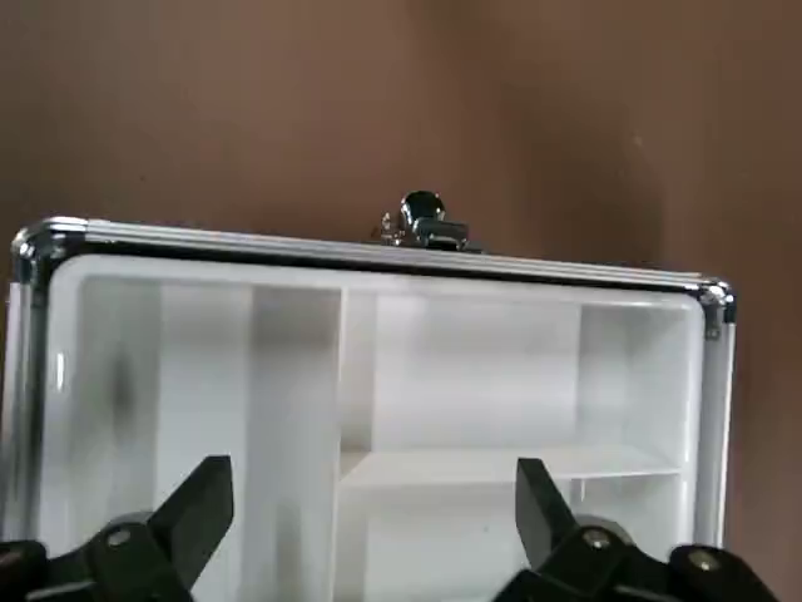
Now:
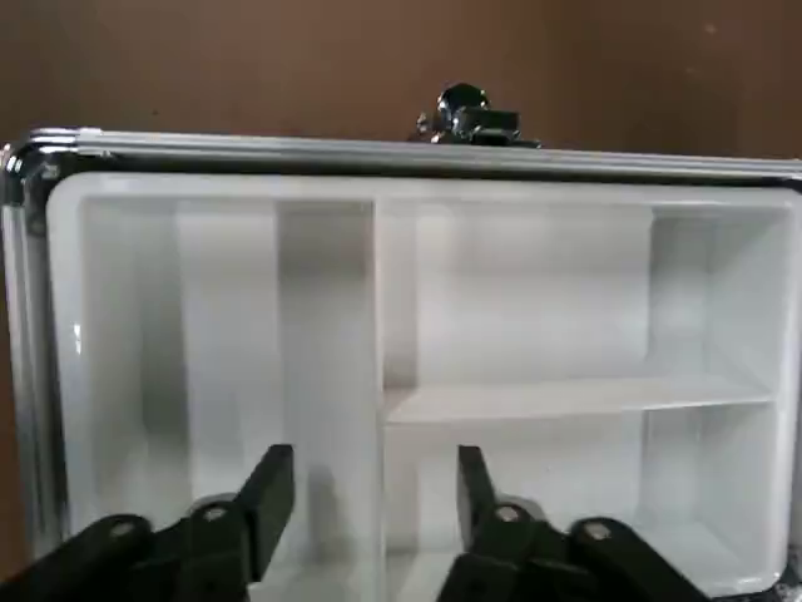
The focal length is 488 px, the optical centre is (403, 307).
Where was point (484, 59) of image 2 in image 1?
[446, 153]
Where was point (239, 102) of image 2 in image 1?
[223, 176]
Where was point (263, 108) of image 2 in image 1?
[245, 183]
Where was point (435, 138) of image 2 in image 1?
[397, 241]
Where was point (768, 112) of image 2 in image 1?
[686, 214]
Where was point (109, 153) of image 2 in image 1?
[113, 241]
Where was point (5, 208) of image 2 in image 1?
[14, 285]
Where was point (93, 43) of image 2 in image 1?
[92, 116]
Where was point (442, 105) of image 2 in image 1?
[405, 209]
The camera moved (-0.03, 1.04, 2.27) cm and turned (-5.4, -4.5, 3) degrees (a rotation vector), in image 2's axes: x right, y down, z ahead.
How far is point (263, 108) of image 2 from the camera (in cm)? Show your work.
Same point in image 1: (245, 183)
Lens distortion: small
Without the rotation = (245, 183) rotated by (5.4, 4.5, -3) degrees = (275, 144)
Shift in y = 144 - 108 = 36 px
Pixels from centre = 144 - 307 = -163 px
Depth = (focal length · move down - pixels from centre · move ahead) / shift = (488 · 1.04 - (-163) · 2.27) / 36 = (507.52 - (-370.01)) / 36 = 877.53 / 36 = 24.4 cm
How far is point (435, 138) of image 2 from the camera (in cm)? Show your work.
Same point in image 1: (397, 241)
Lens distortion: small
Without the rotation = (397, 241) rotated by (5.4, 4.5, -3) degrees = (431, 193)
Shift in y = 193 - 138 = 55 px
Pixels from centre = 193 - 307 = -114 px
Depth = (focal length · move down - pixels from centre · move ahead) / shift = (488 · 1.04 - (-114) · 2.27) / 55 = (507.52 - (-258.78)) / 55 = 766.3 / 55 = 13.9 cm
